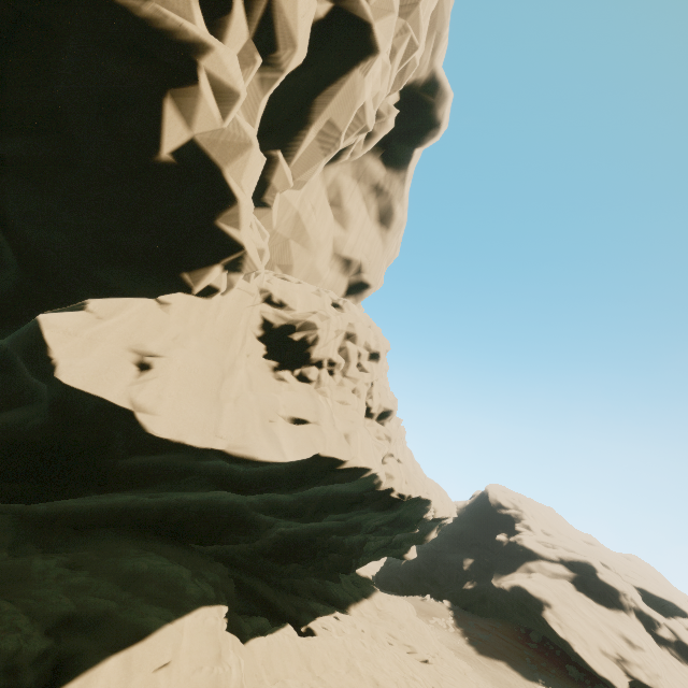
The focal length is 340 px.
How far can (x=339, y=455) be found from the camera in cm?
873

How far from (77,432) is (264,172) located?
41.6ft

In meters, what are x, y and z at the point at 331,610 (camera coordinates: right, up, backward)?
(-0.72, -15.55, -20.11)

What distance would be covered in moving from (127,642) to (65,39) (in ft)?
45.2

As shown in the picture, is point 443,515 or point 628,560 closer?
point 443,515

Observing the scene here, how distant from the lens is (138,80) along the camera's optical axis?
319 inches

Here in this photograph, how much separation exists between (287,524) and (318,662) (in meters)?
5.70

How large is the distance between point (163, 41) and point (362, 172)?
1744 centimetres

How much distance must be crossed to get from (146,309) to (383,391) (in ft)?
32.5

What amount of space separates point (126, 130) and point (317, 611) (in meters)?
23.5

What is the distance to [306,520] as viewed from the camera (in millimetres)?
14055

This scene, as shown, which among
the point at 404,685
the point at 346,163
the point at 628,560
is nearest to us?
the point at 404,685

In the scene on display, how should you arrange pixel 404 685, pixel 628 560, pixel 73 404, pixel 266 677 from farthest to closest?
pixel 628 560 → pixel 404 685 → pixel 266 677 → pixel 73 404

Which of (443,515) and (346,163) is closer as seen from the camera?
(346,163)

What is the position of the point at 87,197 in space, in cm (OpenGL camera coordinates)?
(-673, 385, -902)

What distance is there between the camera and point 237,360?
1052cm

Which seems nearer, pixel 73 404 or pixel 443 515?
pixel 73 404

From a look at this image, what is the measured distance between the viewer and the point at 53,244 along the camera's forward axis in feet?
31.6

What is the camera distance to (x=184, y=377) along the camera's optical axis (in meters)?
7.32

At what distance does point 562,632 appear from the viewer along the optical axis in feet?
123

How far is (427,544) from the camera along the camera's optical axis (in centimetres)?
6328

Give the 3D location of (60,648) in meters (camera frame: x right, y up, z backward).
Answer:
(-6.15, -6.62, -7.47)

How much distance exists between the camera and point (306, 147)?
15508 mm
